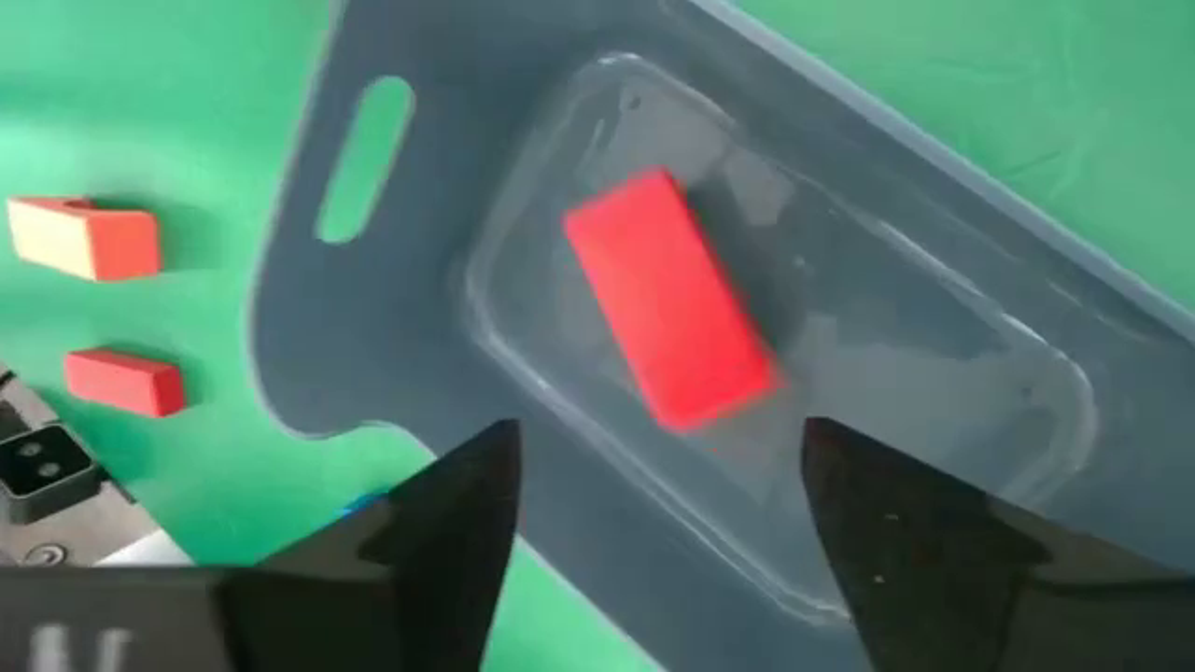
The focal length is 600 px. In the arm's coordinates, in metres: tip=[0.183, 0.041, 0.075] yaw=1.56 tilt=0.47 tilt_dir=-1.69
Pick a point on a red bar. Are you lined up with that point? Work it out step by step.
Red bar: pixel (669, 323)
Spot straight below the gripper: (726, 360)
Gap right in the image ≈ -0.014 m
Gap up in the image ≈ 0.008 m
Image right, in the arm's axes = (cos(yaw), sin(yaw)) = (cos(1.56), sin(1.56)) = (0.011, 1.000)
Image up, in the arm's axes = (-sin(yaw), cos(yaw)) = (-1.000, 0.011)
Move = gap right * image right + gap up * image up = -0.014 * (0.011, 1.000) + 0.008 * (-1.000, 0.011) = (-0.008, -0.014) m
New position = tip + move = (0.183, 0.041) + (-0.008, -0.014) = (0.175, 0.027) m
Distance to move = sqrt((-0.008)^2 + (-0.014)^2) = 0.016 m
Lined up (within 0.02 m)? 0.016 < 0.02, so yes
